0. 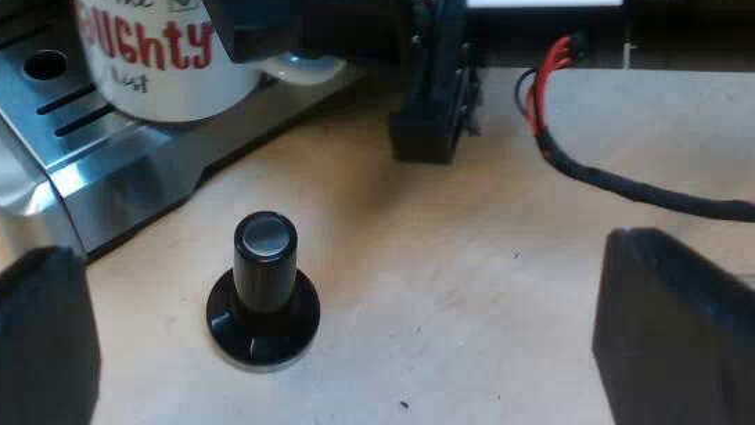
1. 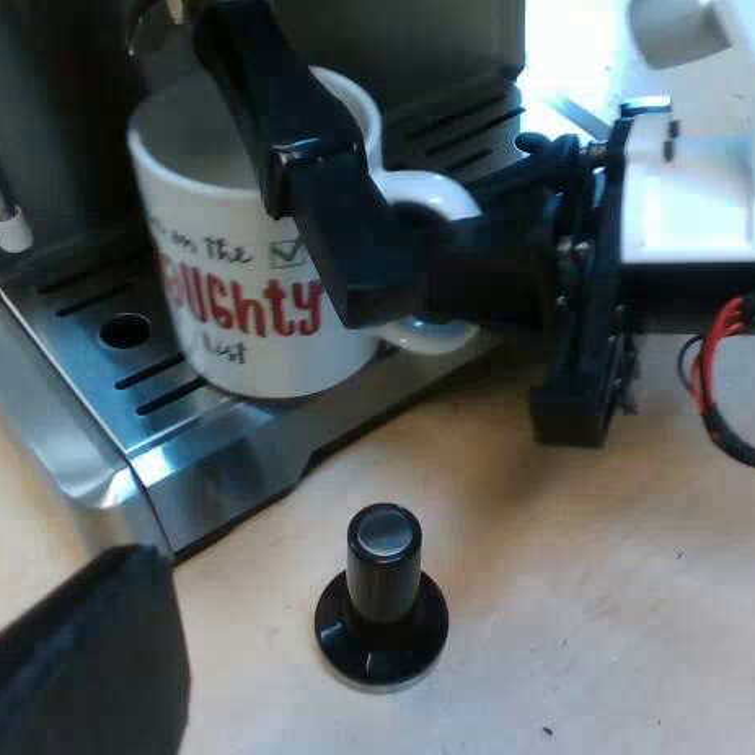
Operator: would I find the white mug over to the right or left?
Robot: left
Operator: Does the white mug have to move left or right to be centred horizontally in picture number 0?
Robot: right
